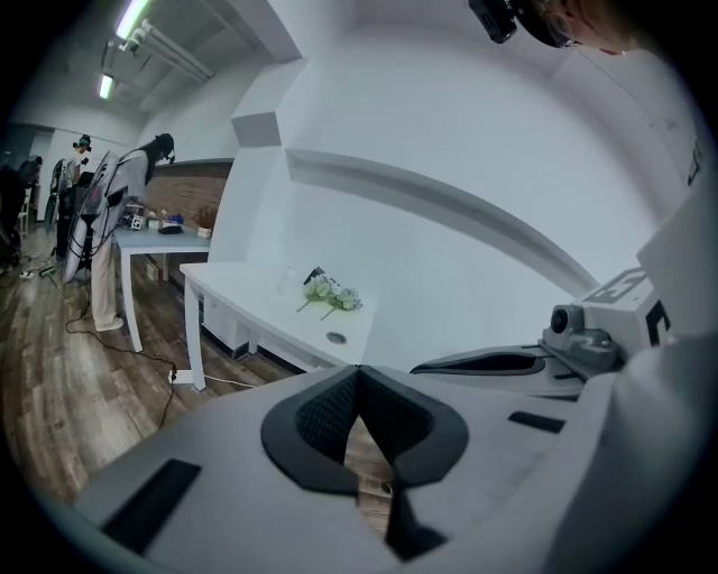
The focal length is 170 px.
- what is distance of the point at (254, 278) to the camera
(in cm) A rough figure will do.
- It's about 70cm away.
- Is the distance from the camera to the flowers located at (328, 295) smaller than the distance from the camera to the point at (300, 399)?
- No.
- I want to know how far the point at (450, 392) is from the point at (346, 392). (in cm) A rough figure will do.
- ~6cm
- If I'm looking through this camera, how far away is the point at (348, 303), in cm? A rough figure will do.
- Somewhere near 73cm.
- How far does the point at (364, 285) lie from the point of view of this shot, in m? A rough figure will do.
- It's 0.97m away.
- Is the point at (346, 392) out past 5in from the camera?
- No.
